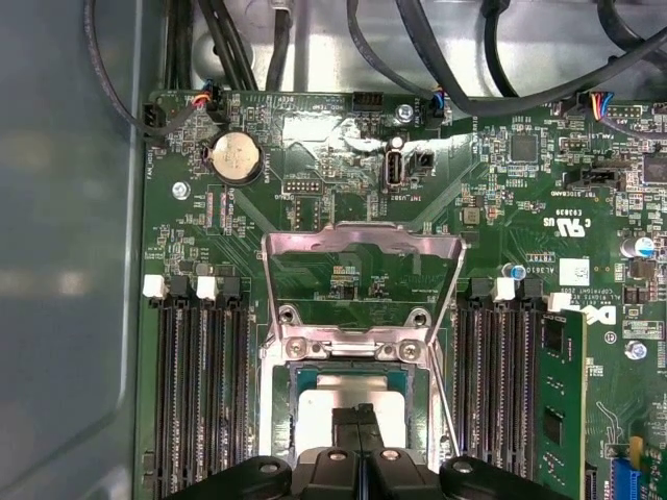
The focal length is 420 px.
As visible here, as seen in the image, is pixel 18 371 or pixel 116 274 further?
pixel 116 274

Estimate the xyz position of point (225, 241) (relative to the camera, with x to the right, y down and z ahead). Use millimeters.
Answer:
(-45, -6, 175)

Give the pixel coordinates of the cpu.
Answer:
(391,400)

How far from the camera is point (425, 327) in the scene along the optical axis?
0.566 ft

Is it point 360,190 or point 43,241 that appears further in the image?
point 360,190

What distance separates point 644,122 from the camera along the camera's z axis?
178mm

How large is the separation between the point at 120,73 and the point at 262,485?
0.507ft

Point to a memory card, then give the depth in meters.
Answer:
(558, 407), 0.154 meters

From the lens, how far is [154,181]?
176 millimetres

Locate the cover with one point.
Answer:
[364,235]

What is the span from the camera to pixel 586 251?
0.176 metres

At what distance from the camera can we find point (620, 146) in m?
0.177

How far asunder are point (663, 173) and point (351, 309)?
0.147 m

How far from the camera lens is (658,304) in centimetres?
17.5

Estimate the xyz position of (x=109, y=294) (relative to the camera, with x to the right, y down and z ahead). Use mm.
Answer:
(-84, 15, 156)

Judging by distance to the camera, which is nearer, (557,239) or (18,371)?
(18,371)

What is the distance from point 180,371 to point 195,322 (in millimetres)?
22

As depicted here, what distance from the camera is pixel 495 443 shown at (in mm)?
170

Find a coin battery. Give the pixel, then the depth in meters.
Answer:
(235, 156), 0.171 meters

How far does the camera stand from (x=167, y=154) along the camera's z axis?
0.579 feet

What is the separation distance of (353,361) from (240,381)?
0.157 ft
